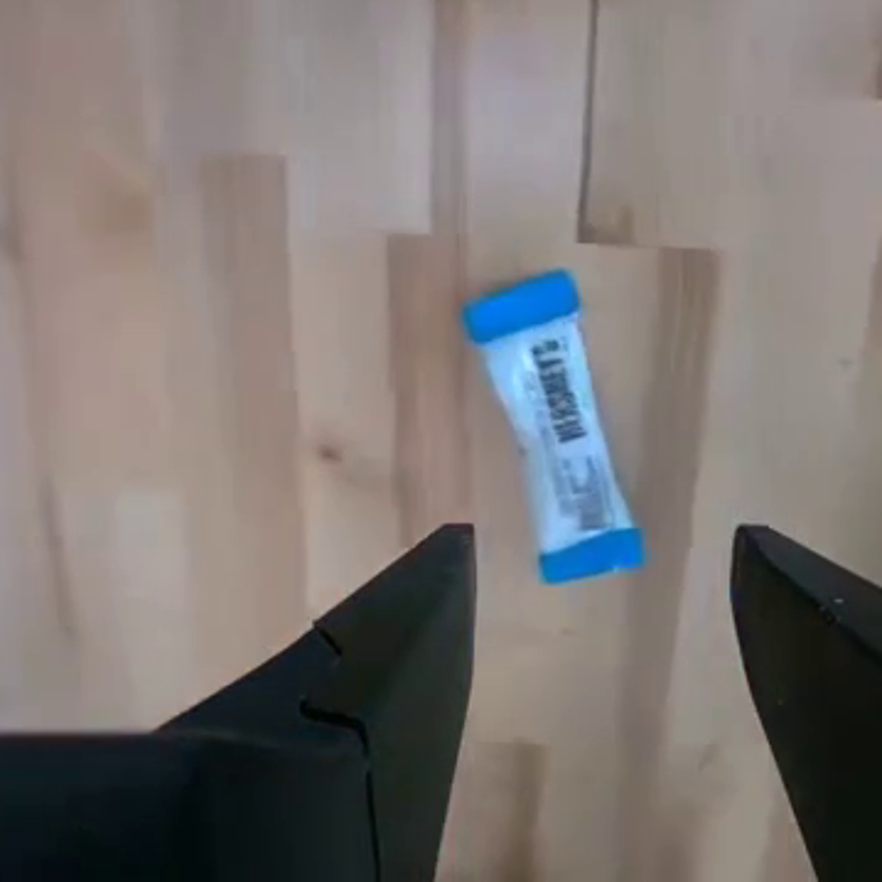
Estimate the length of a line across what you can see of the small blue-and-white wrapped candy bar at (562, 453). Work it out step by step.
Real size ≈ 9.5 cm
Edges: (514, 283), (598, 576)
Apparent size = sqrt((598 - 514)^2 + (576 - 283)^2) = 305 px
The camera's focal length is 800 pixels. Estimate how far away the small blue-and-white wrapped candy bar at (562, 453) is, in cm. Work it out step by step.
Distance = focal length * real size / apparent size = 800 * 9.5 / 305 = 24.9 cm
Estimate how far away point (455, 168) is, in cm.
23.2
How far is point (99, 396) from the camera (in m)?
0.27
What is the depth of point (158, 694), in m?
0.30
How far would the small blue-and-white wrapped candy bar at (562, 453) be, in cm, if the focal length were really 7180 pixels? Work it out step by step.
Distance = focal length * real size / apparent size = 7180 * 9.5 / 305 = 223.6 cm
